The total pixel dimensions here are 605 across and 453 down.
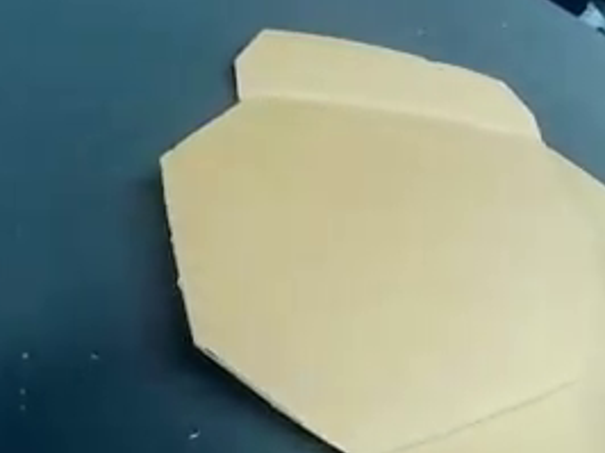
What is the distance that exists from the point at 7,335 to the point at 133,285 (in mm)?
40

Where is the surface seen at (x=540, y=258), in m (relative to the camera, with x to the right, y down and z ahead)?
(0.111, 0.010, 0.207)

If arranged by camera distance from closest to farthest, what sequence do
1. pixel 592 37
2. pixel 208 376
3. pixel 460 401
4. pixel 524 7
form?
1. pixel 208 376
2. pixel 460 401
3. pixel 524 7
4. pixel 592 37

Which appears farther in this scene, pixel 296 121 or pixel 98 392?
pixel 296 121

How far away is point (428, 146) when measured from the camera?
0.216m

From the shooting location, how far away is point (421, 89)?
239 mm

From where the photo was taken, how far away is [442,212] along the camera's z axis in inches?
7.67

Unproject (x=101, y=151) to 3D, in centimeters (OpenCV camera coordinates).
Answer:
(-6.8, -2.9, 15.4)

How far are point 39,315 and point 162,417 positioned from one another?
4.6 centimetres

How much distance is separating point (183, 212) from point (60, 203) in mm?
40

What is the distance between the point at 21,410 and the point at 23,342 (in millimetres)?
19

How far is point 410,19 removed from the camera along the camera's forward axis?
28.6 cm

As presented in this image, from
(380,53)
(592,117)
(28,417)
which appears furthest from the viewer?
(592,117)

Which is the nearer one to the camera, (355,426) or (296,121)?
(355,426)

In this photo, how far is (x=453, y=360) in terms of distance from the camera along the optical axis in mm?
158

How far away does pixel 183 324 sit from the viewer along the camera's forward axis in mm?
133

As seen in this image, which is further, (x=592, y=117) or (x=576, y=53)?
(x=576, y=53)

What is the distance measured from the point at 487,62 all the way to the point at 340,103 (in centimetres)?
15.2

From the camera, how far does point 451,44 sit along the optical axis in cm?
29.0

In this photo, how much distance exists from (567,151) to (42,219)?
29.5 cm

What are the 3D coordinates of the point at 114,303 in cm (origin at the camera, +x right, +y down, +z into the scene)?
(-5.4, 1.9, 12.9)

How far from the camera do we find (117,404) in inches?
4.49

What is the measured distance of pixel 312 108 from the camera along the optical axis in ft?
0.653
